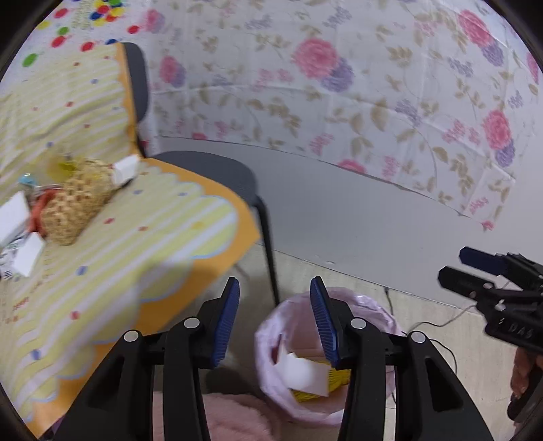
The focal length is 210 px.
Prompt: how far away is the table seen at (143, 244) from the camera in this shot
I need it in cm.
Response: roughly 21.1cm

Prompt: At which pixel can you see the dark chair, and how far away, in cm?
Response: (210, 170), 33.1cm

